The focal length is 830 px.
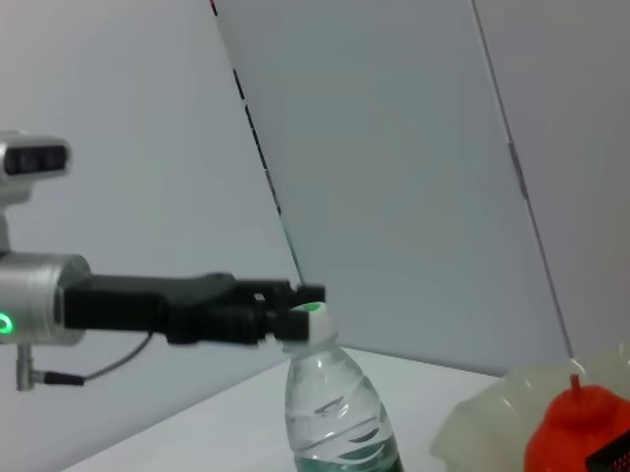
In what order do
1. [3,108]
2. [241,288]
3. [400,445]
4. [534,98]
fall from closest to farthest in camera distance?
[241,288]
[534,98]
[400,445]
[3,108]

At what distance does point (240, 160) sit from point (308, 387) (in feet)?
1.796

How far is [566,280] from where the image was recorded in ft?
2.181

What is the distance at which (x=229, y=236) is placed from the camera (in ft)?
3.199

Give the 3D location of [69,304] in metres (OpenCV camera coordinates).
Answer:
(-0.148, 0.042, 0.501)

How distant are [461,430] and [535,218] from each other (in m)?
0.194

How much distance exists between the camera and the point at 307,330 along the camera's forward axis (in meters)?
0.461

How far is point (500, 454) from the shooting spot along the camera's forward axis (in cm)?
56.5

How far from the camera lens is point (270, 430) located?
0.815 metres

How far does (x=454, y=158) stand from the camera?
717 mm

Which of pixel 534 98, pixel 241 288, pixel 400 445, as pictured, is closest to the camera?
pixel 241 288

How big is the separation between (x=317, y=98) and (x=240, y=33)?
147mm

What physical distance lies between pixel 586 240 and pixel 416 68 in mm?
204

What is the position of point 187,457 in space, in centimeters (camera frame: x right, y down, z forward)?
(-12.3, 21.5, 81.0)

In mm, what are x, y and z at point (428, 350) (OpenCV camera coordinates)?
(116, 117, 855)

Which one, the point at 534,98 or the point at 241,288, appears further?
the point at 534,98

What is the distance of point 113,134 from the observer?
909 millimetres

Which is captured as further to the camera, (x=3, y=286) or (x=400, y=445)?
(x=400, y=445)

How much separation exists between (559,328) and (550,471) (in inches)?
8.17

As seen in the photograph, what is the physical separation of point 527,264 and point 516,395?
134 mm

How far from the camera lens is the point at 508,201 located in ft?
2.242

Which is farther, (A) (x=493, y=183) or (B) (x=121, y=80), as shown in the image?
(B) (x=121, y=80)

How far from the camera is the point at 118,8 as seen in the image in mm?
909
